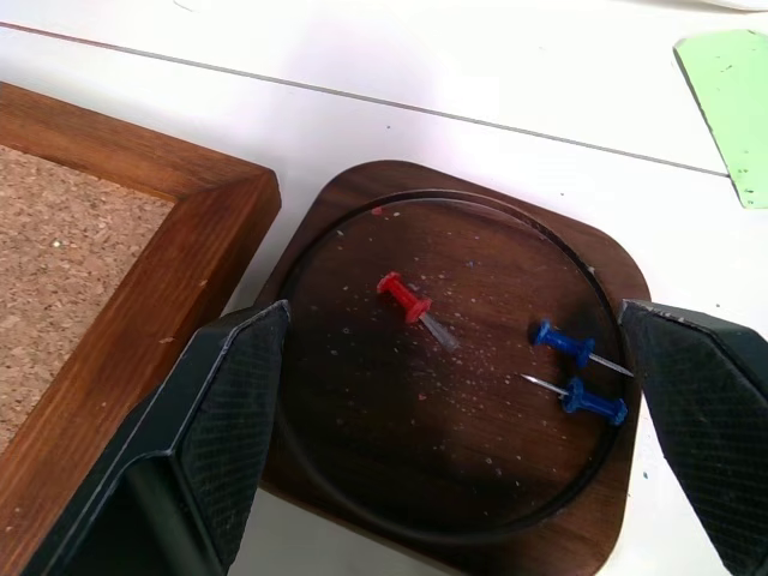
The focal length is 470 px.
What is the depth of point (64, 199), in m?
0.13
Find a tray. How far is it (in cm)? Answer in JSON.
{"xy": [361, 216], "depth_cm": 13.0}
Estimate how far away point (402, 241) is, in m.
0.13
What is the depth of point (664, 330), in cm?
8.6
